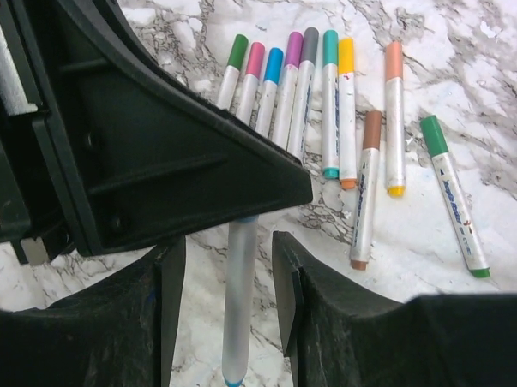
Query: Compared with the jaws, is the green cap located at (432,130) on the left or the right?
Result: Right, I think.
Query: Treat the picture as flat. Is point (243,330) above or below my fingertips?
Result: In the picture, point (243,330) is below the fingertips.
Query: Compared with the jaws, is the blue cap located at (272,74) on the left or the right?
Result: Right, I think.
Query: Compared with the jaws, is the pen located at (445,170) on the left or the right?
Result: Right, I think.
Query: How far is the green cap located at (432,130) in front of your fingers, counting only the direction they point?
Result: It's 11.4 centimeters.
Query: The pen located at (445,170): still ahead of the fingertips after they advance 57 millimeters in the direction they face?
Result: yep
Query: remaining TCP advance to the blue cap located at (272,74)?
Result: The blue cap located at (272,74): 17.4 centimeters.
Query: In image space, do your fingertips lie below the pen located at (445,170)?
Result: Yep.
